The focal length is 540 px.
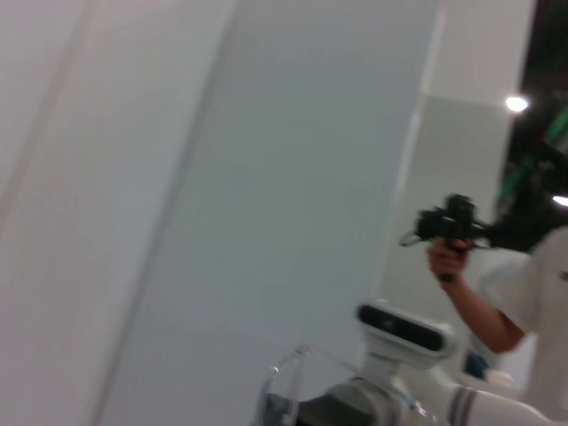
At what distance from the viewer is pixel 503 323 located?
1176mm

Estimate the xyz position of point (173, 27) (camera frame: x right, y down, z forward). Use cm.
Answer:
(-16.6, -29.9, 86.5)

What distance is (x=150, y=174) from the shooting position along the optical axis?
2.925ft

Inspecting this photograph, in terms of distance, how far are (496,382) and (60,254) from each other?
154.1 centimetres

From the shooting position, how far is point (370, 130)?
95.8 cm

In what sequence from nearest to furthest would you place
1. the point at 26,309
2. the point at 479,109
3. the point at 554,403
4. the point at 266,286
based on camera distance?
the point at 26,309 < the point at 266,286 < the point at 554,403 < the point at 479,109

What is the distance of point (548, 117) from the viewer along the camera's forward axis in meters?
5.186

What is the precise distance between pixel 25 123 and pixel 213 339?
463 mm

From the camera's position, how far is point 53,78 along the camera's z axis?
1.990 feet

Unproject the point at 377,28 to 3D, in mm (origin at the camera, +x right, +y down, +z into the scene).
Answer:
(186, -350, 1015)

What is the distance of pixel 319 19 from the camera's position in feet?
3.424

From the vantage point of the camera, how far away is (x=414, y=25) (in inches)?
39.58

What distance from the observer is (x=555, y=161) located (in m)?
1.382

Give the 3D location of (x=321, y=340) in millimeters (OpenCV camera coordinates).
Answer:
(70, 199, 866)

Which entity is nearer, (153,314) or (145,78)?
(145,78)

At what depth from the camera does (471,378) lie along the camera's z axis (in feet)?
5.589

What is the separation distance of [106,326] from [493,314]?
80.5 centimetres

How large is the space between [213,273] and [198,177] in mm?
185

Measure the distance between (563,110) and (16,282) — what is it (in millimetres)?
5325

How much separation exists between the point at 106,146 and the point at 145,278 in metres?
0.284

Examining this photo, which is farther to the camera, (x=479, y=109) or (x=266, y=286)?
(x=479, y=109)

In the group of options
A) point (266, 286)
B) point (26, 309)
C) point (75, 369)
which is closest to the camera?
point (26, 309)

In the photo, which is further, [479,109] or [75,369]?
[479,109]
